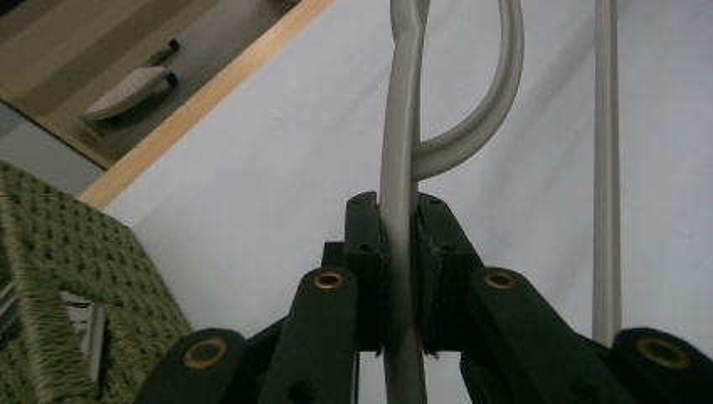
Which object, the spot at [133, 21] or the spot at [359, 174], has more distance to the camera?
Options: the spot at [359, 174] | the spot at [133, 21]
the spot at [133, 21]
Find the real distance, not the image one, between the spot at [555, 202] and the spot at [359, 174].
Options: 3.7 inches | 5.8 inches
5.8 inches
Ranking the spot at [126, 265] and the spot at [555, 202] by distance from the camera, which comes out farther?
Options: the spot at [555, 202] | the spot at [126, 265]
the spot at [126, 265]
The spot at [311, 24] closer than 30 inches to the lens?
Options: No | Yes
Yes
